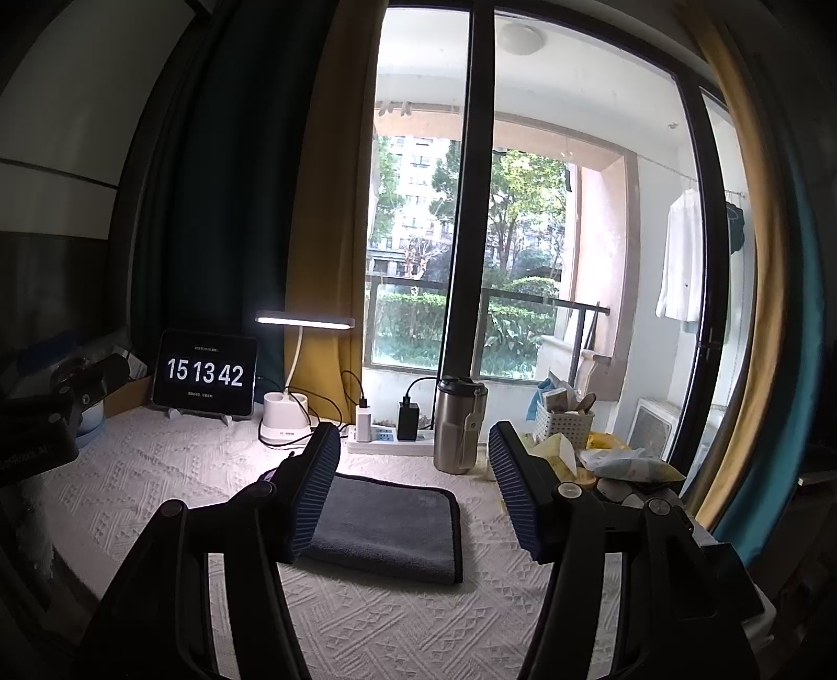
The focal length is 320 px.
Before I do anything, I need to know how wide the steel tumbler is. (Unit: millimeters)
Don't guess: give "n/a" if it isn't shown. 79 mm
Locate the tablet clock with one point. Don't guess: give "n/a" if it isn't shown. x=205, y=374
